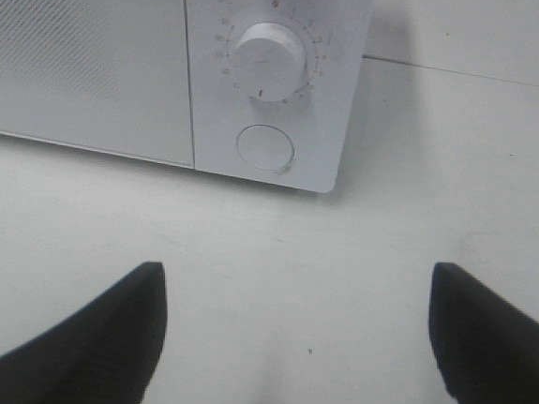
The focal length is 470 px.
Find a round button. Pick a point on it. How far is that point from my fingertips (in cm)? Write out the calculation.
Where the fingertips would meet: at (300, 293), depth: about 12.0 cm
Round button: at (264, 148), depth: about 28.8 cm
Forward = object depth - fingertip depth = 28.8 - 12.0 = 16.8 cm
Right of the fingertips: about -2.2 cm
Down from the fingertips: about -4.6 cm
Distance = sqrt(forward^2 + right^2 + down^2) = sqrt(16.8^2 + (-2.2)^2 + (-4.6)^2) = 17.6 cm
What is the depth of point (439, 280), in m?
0.116
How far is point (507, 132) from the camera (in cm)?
43.3
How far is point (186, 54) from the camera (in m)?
0.256
